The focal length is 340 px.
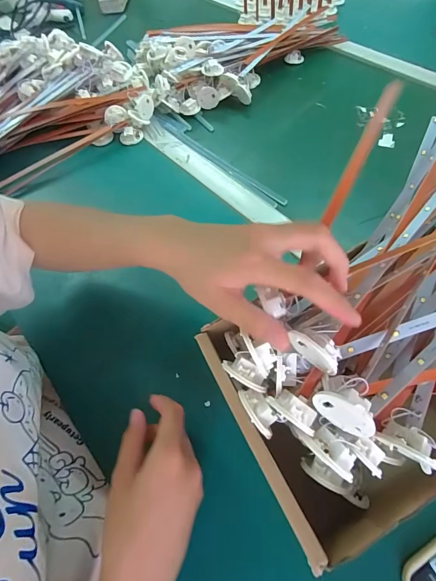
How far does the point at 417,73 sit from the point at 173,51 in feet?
1.48

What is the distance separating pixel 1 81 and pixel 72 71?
127 mm

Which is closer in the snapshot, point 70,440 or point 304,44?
point 70,440

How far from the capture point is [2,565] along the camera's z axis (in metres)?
0.21

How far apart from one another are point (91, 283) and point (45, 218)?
128 millimetres

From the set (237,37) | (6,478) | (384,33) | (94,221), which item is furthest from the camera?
(384,33)

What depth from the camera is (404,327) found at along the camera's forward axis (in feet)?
0.79

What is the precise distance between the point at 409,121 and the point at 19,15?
3.297 feet

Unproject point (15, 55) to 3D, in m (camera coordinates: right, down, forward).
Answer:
(-0.354, -0.419, 0.581)

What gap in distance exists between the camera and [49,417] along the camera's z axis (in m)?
0.39

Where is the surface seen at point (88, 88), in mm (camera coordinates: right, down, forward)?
(-222, -355, 571)

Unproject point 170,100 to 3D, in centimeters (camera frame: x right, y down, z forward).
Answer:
(-8.4, -34.7, 58.7)

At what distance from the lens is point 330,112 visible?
0.56 m

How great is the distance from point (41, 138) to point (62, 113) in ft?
0.18

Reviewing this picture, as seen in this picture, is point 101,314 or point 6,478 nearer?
point 6,478

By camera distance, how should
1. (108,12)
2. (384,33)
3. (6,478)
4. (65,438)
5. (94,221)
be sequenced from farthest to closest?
(108,12)
(384,33)
(65,438)
(94,221)
(6,478)

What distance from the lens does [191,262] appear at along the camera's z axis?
0.25 meters

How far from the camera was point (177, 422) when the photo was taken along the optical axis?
0.29m

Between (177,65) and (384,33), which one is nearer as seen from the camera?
(177,65)

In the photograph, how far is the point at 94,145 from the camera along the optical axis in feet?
1.86

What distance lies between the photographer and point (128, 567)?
24.4 centimetres

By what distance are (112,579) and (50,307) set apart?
280 mm

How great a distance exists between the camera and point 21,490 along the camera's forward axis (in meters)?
0.24
